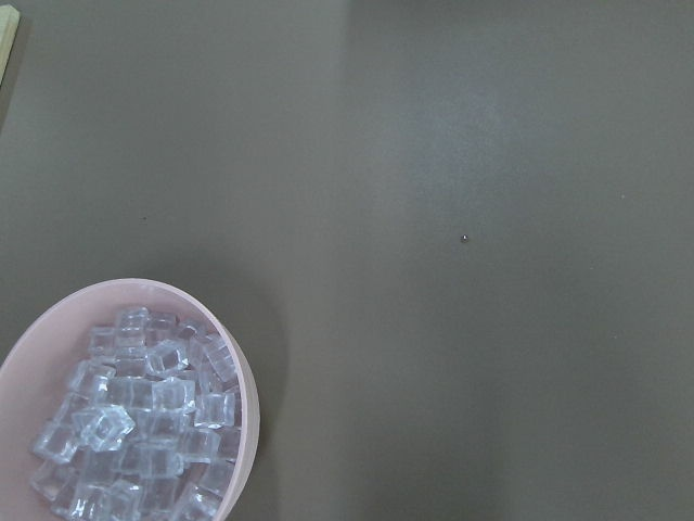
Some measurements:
the surface at x=557, y=493 compared to the surface at x=218, y=21, nearer: surface at x=557, y=493
measured depth of the surface at x=489, y=281 (cm): 39.6
sensor-to-surface at x=552, y=464 distance (cm): 35.0
depth of the surface at x=658, y=20 (cm): 43.0
